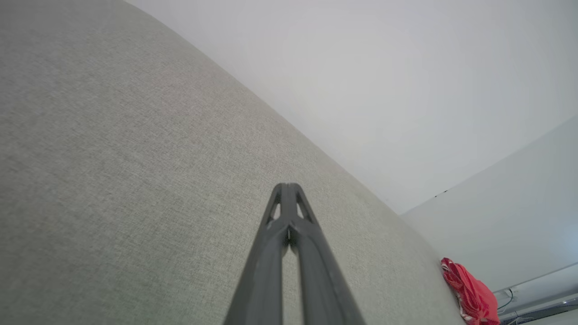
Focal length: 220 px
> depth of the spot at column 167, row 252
roughly 0.163 m
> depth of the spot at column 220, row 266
roughly 0.180 m
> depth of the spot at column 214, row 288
roughly 0.169 m
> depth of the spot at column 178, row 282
roughly 0.156 m
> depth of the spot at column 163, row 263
roughly 0.157 m
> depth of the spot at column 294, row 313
roughly 0.192 m
